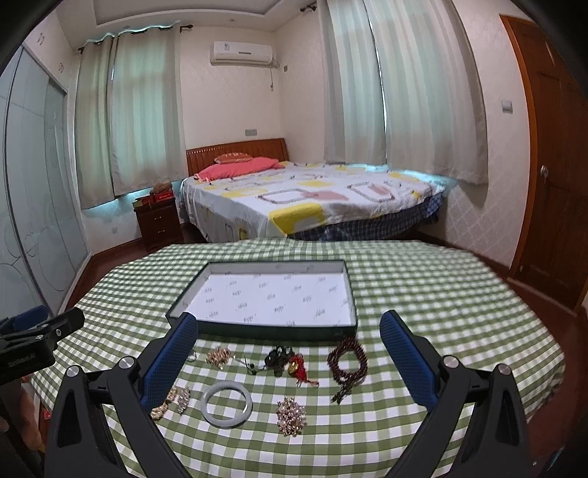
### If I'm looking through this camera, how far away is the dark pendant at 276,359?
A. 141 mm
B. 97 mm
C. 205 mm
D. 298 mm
D

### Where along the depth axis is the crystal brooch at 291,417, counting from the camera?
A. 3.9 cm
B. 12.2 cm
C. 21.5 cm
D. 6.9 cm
C

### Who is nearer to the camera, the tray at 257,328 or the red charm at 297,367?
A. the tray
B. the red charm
B

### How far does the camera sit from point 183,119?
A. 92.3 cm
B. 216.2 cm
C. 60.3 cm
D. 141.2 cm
B

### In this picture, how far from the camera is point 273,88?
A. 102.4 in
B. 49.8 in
A

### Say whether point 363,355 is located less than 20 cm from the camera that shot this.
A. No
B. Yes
A

